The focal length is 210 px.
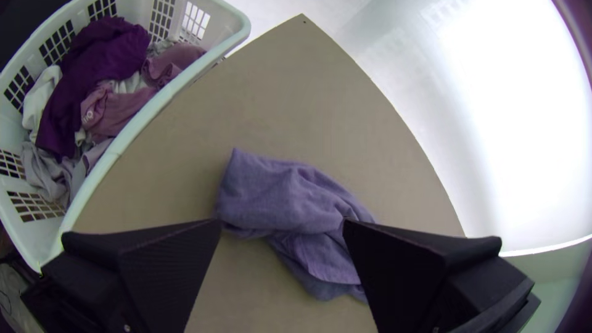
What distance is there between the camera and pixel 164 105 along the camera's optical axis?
0.777ft

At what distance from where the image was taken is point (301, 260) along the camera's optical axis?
0.805 feet

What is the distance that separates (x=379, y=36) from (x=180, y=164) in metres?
0.492

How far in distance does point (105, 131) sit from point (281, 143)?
1.079ft

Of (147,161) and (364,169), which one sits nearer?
(147,161)

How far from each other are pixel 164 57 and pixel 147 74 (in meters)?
0.052

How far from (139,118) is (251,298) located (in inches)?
10.54

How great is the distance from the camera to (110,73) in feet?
0.878

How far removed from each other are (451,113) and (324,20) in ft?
1.364

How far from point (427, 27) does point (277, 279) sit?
1.826 feet

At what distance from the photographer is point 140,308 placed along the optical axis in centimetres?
4.2

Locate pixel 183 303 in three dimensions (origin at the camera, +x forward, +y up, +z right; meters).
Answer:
(0.066, -0.053, -0.039)

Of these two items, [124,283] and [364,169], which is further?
[364,169]

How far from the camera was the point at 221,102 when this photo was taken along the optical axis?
0.269m

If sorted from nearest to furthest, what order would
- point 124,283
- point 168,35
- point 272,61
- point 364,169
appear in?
1. point 124,283
2. point 272,61
3. point 364,169
4. point 168,35

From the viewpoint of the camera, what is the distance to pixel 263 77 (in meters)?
0.306

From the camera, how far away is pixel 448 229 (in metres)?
0.518

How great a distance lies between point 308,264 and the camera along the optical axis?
246 mm

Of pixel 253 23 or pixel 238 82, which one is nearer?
pixel 238 82

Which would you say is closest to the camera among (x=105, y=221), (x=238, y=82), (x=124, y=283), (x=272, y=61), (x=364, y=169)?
(x=124, y=283)

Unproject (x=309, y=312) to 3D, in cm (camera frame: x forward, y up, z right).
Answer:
(26.4, -21.1, 4.2)

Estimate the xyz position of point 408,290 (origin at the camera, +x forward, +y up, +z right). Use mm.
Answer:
(53, -40, 43)

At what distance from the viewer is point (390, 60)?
42.4cm
